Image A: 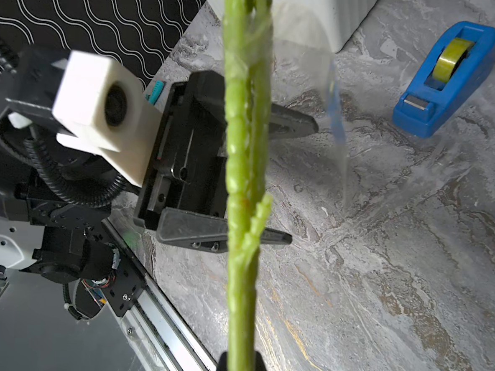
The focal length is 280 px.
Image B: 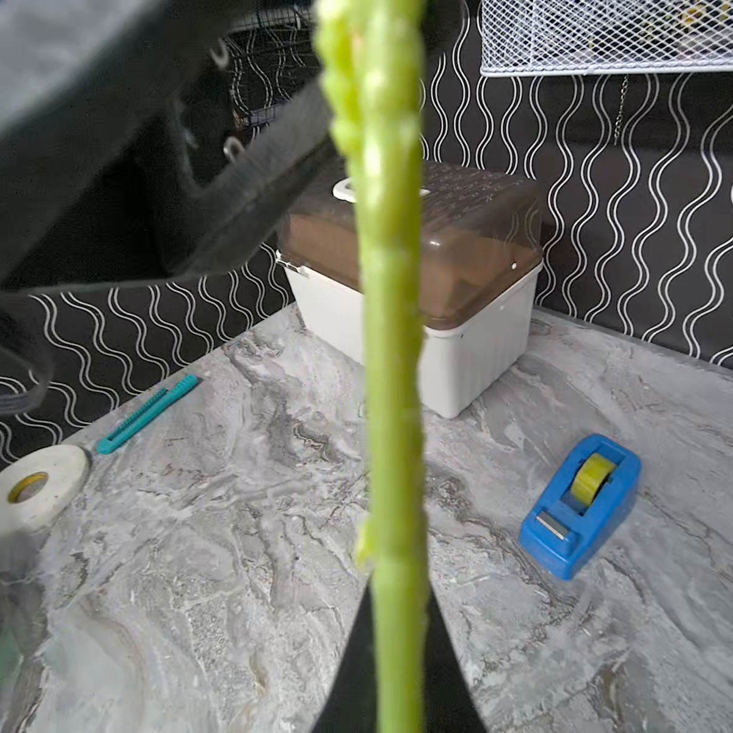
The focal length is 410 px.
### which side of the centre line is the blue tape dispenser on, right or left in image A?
right

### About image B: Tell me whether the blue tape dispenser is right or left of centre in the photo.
right

